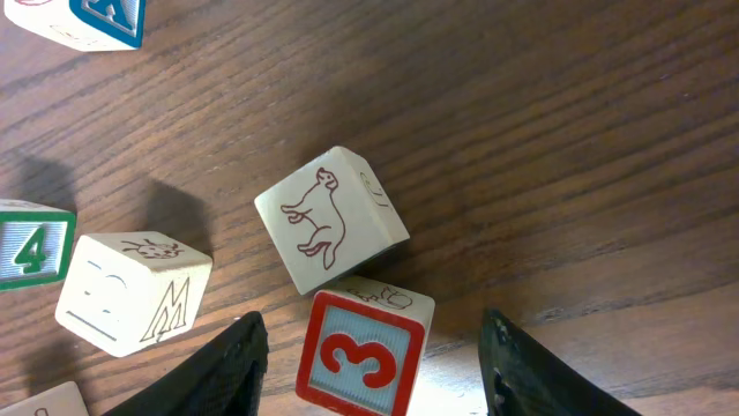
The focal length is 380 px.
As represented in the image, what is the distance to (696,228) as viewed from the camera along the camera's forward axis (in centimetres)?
10.3

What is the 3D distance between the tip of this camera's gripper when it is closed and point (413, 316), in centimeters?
1.4

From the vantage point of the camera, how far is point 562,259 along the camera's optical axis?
11.1 cm

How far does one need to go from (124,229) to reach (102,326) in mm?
49

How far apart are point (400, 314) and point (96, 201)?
0.140 m

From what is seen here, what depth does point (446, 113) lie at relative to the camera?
12.1 cm

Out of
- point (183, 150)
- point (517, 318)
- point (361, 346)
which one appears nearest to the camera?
point (361, 346)

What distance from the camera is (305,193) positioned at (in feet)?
0.327

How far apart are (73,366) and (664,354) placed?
8.46 inches

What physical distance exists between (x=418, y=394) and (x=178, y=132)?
130mm

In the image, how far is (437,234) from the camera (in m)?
0.121

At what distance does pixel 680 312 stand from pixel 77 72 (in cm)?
23.7

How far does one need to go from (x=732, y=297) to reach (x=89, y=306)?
18.7cm

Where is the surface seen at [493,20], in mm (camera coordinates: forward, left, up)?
(119, -41, 59)

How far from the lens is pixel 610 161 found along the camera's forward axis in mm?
109

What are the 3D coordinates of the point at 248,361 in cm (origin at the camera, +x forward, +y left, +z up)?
(8.2, 2.6, -3.4)

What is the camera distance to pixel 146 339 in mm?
118

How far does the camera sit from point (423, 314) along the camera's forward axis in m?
0.098

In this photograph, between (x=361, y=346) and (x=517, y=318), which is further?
(x=517, y=318)

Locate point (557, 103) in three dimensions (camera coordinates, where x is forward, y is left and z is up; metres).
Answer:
(0.113, -0.058, 0.031)

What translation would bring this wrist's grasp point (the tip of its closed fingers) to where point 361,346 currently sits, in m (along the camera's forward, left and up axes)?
(-0.002, 0.001, 0.000)

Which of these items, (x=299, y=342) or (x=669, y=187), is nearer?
(x=669, y=187)

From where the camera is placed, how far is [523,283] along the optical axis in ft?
0.374

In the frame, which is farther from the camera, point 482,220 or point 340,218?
point 482,220

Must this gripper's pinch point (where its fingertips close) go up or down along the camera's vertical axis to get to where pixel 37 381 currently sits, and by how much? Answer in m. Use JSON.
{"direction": "down", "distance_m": 0.041}

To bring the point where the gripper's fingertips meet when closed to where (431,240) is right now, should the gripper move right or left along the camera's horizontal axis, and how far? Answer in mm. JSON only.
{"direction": "right", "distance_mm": 21}

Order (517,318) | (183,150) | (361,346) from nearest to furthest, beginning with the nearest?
(361,346)
(517,318)
(183,150)
